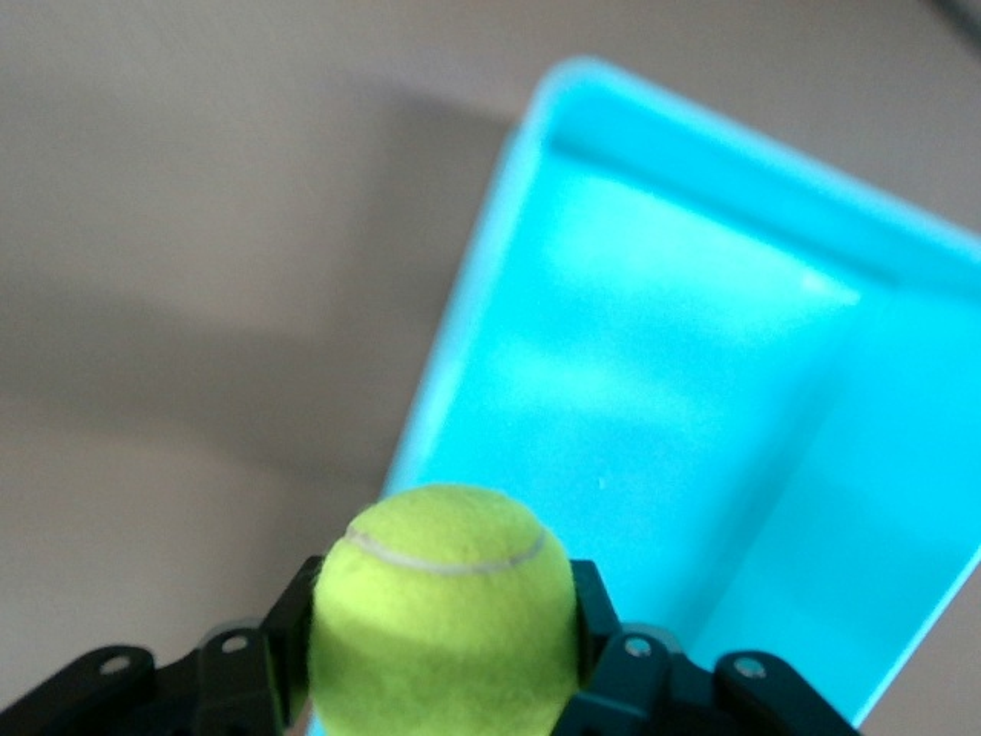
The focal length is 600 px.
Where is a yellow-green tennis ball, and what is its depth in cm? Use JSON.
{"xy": [445, 629], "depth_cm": 11.8}
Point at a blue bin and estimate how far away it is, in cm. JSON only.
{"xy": [707, 353], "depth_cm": 31.0}
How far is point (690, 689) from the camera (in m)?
0.11
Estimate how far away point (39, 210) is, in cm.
24.1
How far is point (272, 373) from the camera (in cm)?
27.9
